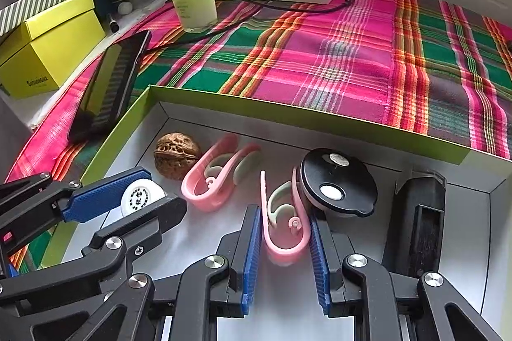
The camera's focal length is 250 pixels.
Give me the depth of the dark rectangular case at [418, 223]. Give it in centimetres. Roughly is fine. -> around 10 centimetres
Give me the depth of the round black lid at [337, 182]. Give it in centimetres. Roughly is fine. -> around 12 centimetres
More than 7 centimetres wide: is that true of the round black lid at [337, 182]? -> no
